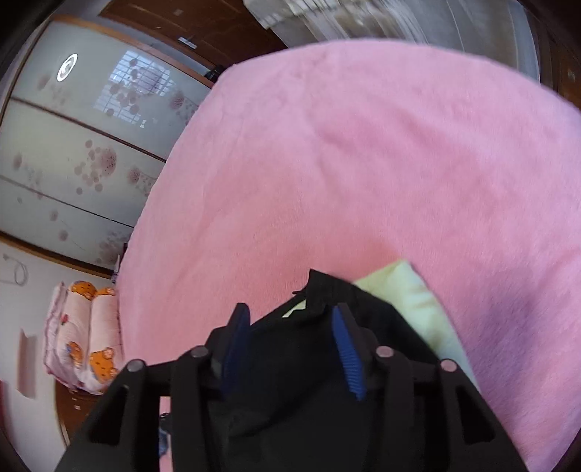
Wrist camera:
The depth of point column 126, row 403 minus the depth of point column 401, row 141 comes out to -0.151 metres.
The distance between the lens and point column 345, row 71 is 0.278 metres.
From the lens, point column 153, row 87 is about 1.249 metres away.
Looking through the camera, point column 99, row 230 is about 1.586 metres away.
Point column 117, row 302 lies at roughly 1.081 metres from the camera.
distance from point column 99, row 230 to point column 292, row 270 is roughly 2.274 metres
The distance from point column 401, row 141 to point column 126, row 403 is 0.264 metres.
